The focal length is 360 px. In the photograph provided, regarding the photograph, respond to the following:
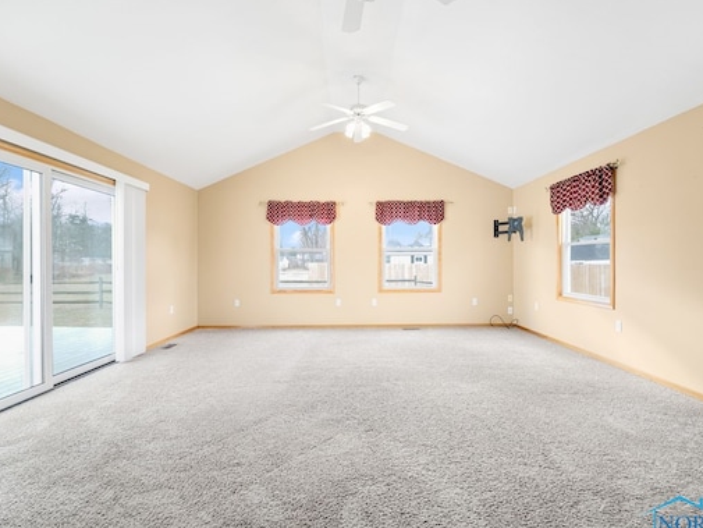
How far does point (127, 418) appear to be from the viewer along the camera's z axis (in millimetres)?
2570

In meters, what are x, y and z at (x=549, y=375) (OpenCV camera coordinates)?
(1.91, 1.08, 3.48)

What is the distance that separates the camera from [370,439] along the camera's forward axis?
222 centimetres

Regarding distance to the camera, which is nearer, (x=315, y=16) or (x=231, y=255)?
(x=315, y=16)

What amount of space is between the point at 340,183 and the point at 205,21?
140 inches

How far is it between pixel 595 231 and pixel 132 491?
4998mm

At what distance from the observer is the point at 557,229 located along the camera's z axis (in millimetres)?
4982

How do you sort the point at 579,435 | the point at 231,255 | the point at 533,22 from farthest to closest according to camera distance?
the point at 231,255, the point at 533,22, the point at 579,435

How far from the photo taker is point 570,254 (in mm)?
4869

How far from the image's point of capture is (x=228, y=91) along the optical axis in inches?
150

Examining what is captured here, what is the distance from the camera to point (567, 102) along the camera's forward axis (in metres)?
3.56

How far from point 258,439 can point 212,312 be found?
4.33m

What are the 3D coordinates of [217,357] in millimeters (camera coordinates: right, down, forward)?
(-1552, 1087, 4244)

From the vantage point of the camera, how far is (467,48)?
3.22 meters

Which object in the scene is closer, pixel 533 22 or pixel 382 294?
pixel 533 22

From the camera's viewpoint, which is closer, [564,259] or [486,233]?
[564,259]

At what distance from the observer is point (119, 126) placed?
3650 mm

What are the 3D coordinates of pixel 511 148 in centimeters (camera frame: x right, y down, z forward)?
(217, -156, 492)

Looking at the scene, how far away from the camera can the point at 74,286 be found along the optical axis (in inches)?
143

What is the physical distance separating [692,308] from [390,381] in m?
2.59

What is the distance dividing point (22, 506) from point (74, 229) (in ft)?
9.17

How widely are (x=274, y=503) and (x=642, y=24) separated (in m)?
3.64

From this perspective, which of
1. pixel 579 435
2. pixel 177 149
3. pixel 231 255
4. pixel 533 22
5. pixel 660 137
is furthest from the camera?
pixel 231 255
